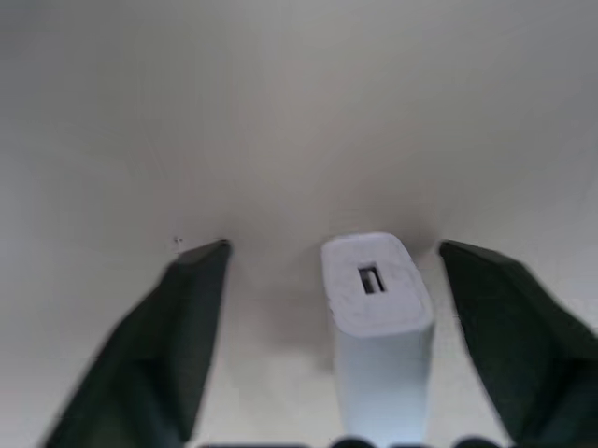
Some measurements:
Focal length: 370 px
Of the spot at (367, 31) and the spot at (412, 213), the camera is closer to the spot at (367, 31).
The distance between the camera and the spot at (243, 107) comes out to 85 millimetres.
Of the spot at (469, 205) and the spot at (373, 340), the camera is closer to the spot at (373, 340).
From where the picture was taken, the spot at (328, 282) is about 90 millimetres away.
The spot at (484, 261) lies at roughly 83 millimetres from the camera.
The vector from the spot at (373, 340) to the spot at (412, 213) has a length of 39 millimetres.
